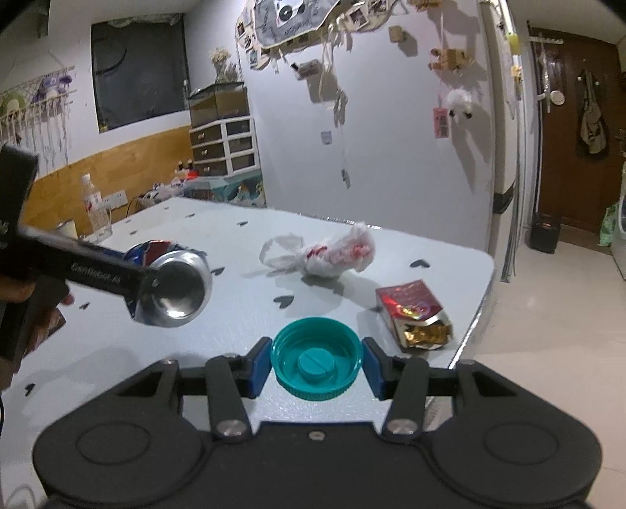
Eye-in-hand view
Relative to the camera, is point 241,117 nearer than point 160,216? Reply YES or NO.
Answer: NO
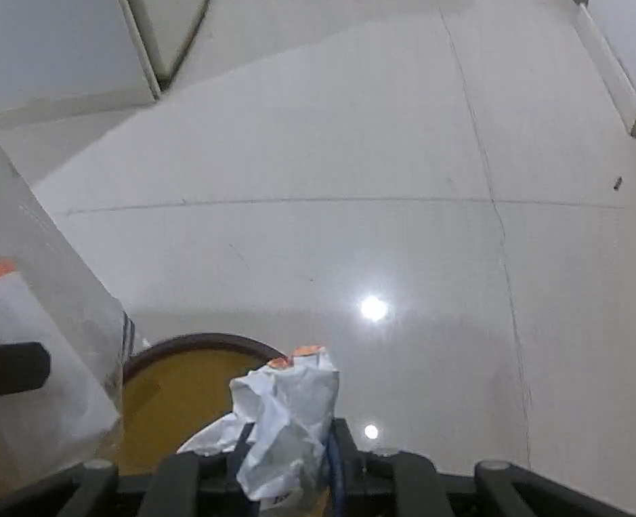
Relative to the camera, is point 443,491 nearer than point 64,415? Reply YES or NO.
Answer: YES
